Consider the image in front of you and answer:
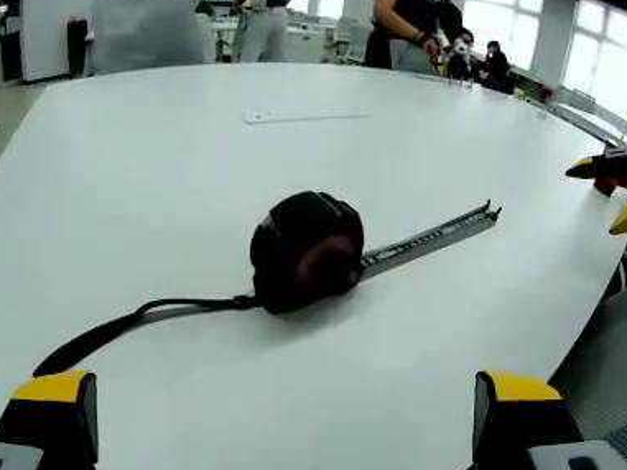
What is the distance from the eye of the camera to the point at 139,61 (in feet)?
3.286

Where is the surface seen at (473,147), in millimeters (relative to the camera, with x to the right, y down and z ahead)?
(353, -190, 691)

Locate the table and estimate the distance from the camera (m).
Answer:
[160,196], 0.374 m

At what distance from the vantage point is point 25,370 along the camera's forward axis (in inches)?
6.78

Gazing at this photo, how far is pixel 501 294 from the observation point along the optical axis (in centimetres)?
31.8

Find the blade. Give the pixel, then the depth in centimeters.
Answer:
[431, 235], 37.1 centimeters

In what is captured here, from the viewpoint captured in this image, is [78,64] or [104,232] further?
[78,64]

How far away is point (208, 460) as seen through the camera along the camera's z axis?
0.165m

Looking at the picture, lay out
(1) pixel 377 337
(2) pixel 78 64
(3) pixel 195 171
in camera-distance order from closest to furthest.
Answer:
(1) pixel 377 337
(3) pixel 195 171
(2) pixel 78 64

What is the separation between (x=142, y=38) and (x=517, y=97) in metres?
2.016

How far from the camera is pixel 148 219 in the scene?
0.336 metres

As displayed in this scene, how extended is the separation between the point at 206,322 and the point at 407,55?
1.624m

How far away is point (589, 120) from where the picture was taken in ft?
7.632

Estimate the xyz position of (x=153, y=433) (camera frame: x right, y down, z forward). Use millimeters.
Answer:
(-95, 122, 171)

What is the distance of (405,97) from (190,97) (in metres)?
0.637

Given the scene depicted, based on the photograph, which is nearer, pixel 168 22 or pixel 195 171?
pixel 195 171

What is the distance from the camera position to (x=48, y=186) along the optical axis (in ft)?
1.164

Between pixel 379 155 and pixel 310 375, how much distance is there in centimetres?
42.0

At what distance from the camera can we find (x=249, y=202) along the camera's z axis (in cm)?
38.7

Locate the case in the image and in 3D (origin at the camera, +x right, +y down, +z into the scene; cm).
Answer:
[310, 250], at (-0.2, 1.0, 23.2)
